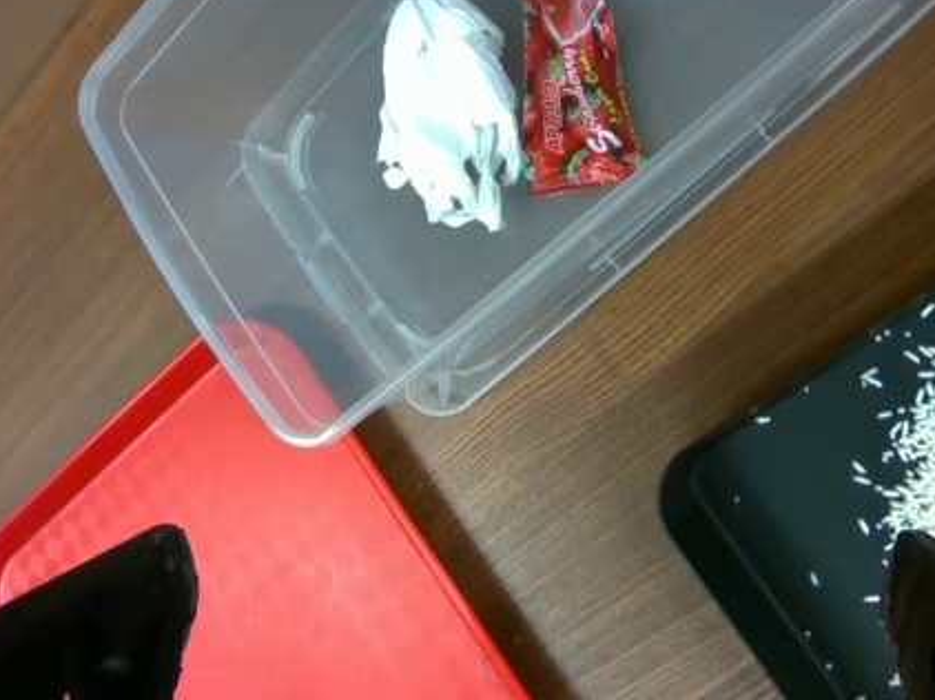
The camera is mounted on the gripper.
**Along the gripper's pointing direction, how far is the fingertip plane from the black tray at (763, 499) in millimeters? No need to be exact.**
171 mm

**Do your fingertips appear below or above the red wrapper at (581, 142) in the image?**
Below

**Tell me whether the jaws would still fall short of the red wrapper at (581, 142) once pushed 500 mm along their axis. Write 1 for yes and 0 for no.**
0

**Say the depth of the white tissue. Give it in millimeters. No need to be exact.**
318 mm

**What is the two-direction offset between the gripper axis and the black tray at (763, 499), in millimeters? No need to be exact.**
95 mm to the right, 133 mm down

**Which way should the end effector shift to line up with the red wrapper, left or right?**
Right

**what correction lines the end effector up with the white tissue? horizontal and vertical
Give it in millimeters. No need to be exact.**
42 mm to the left, 22 mm up

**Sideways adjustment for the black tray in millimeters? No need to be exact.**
95 mm to the right

